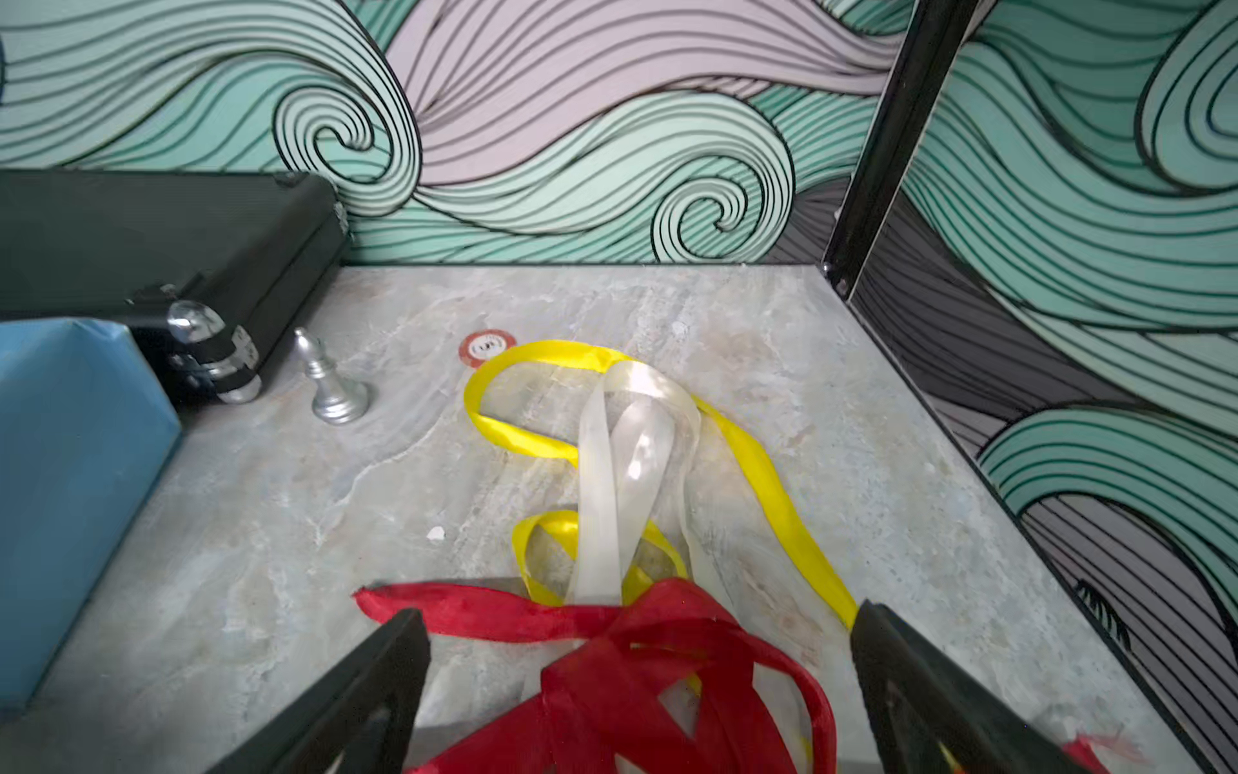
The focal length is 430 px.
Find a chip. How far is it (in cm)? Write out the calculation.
Location: (488, 346)
Edges: (460, 359), (506, 331)
Span in the image = √((506 − 460)² + (359 − 331)²) = 54 px
Real span ≈ 4.1 cm
Depth = focal length × real span / span in the image = 430 × 4.1 / 54 = 32.6 cm
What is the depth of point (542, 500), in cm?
24.1
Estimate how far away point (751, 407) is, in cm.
31.1
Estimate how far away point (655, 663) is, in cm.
17.3
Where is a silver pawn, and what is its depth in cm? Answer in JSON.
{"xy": [330, 385], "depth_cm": 25.6}
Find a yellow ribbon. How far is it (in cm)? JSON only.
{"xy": [772, 482], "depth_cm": 25.8}
